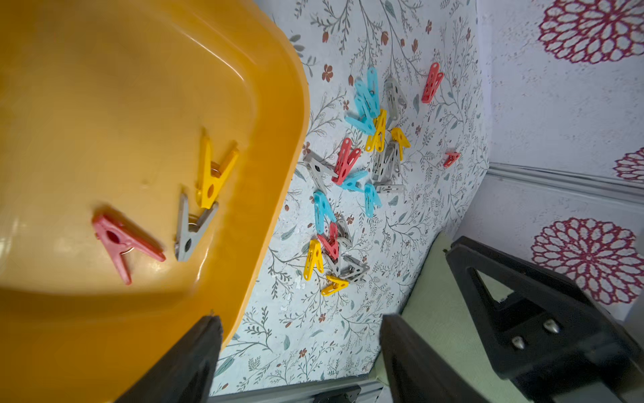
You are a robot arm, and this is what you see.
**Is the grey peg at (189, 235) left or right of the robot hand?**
left

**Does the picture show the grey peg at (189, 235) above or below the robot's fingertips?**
above

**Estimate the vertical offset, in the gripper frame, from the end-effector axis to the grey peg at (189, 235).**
0.9 in down

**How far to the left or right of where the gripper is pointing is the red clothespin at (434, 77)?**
8.5 in right

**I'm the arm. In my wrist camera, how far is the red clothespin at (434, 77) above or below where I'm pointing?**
3.5 in up

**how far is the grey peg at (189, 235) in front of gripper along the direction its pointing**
roughly 3.8 in

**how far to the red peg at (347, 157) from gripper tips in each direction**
2.1 in right / 0.1 in up / 8.8 in forward

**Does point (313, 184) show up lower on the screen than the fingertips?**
no

